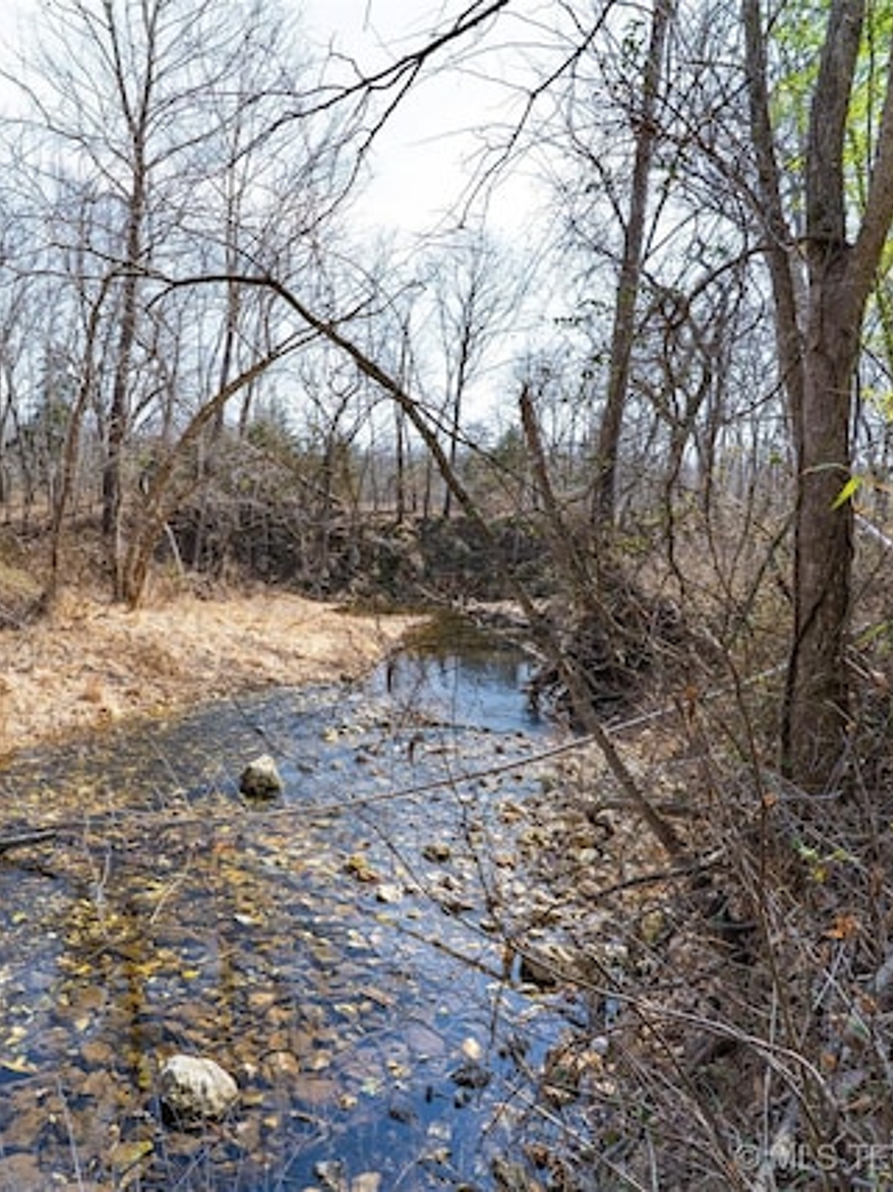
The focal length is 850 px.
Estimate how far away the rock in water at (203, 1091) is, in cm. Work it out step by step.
Edges: (158, 1089), (239, 1089)
Physical size ≈ 29.1 cm
Apparent size = 239 − 158 = 81 px
Depth = focal length × physical size ÷ apparent size = 850 × 29.1 ÷ 81 = 305.4 cm
